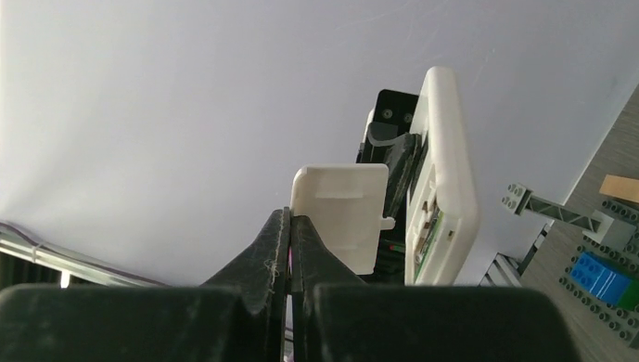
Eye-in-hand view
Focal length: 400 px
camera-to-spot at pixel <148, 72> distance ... 0.645 metres.
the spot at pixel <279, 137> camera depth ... 0.671 metres.
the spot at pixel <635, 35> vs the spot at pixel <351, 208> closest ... The spot at pixel <351, 208>.
